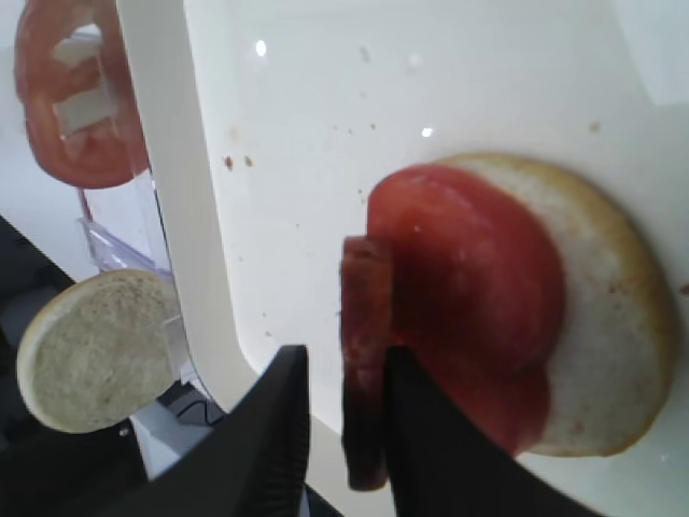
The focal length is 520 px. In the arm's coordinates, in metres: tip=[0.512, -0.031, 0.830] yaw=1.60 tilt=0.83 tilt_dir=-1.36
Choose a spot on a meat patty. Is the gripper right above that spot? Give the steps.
Meat patty: pixel (366, 361)
Going straight down, the gripper lands at: (421, 302)
Error right in the picture ≈ 0.015 m (measured in the arm's xy plane; from this camera angle, the point appears left of the landing spot)
Error up in the picture ≈ 0.013 m (measured in the arm's xy plane; from this camera angle, the point appears below the landing spot)
Picture right, in the arm's axes = (cos(yaw), sin(yaw)) = (cos(1.60), sin(1.60)) = (-0.029, 1.000)
Picture up, in the arm's axes = (-sin(yaw), cos(yaw)) = (-1.000, -0.029)
Move = error right × picture right + error up × picture up = 0.015 × (-0.029, 1.000) + 0.013 × (-1.000, -0.029) = (-0.013, 0.015) m
New position = tip + move = (0.512, -0.031) + (-0.013, 0.015) = (0.499, -0.016) m
Distance to move = √((-0.013)² + 0.015²) = 0.01985 m
Lined up (within 0.02 m)? 0.01985 < 0.02, so yes
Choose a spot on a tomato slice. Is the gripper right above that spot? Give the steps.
Tomato slice: pixel (474, 324)
Going straight down, the gripper lands at: (421, 302)
Error right in the picture ≈ 0.015 m
Error up in the picture ≈ 0.001 m
Picture right, in the arm's axes = (cos(yaw), sin(yaw)) = (cos(1.60), sin(1.60)) = (-0.029, 1.000)
Picture up, in the arm's axes = (-sin(yaw), cos(yaw)) = (-1.000, -0.029)
Move = error right × picture right + error up × picture up = 0.015 × (-0.029, 1.000) + 0.001 × (-1.000, -0.029) = (-0.001, 0.015) m
New position = tip + move = (0.512, -0.031) + (-0.001, 0.015) = (0.511, -0.016) m
Distance to move = √((-0.001)² + 0.015²) = 0.015 m
Lined up (within 0.02 m)? 0.015 < 0.02, so yes
